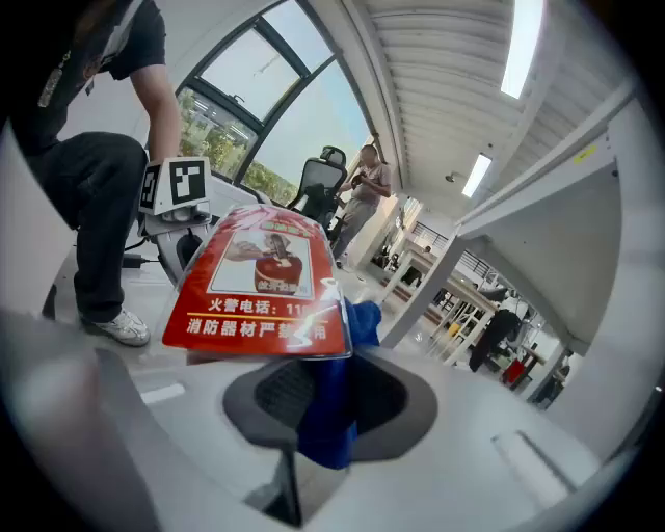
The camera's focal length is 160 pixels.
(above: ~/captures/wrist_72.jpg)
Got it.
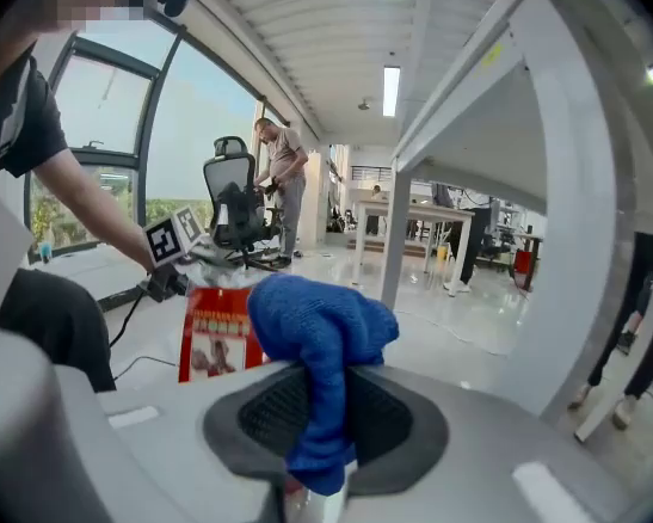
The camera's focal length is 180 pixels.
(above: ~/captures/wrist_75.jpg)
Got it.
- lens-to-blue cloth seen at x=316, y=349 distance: 0.09 metres.
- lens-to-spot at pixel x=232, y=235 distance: 1.39 metres.
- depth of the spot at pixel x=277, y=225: 1.77 metres.
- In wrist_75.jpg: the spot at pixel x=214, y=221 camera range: 1.44 metres.
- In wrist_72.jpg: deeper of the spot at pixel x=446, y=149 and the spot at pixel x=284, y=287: The spot at pixel x=446, y=149.
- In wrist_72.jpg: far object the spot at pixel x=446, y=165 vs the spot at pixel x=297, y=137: The spot at pixel x=446, y=165.
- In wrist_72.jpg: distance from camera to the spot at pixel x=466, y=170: 2.20 metres.
